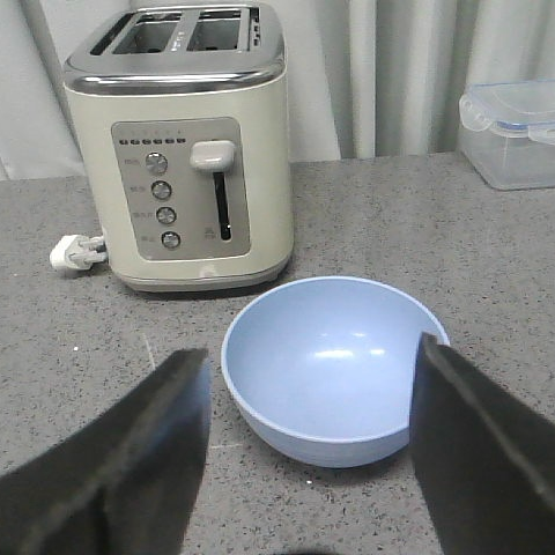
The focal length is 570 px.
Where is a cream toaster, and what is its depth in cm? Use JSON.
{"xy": [176, 87], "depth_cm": 35.6}
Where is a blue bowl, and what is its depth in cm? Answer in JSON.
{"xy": [320, 352], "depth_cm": 38.8}
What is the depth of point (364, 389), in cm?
36.9
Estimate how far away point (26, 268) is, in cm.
50.2
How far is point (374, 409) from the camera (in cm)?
35.5
